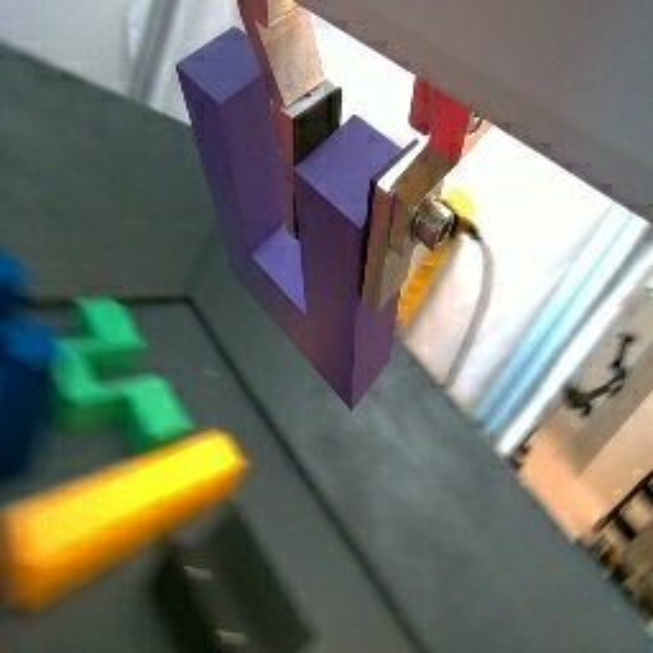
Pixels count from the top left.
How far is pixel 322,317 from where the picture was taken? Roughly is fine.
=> 17 centimetres
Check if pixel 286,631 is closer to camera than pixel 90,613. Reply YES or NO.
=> NO
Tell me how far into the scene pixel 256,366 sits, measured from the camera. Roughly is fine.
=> 58 centimetres
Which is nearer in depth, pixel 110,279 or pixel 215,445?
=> pixel 215,445
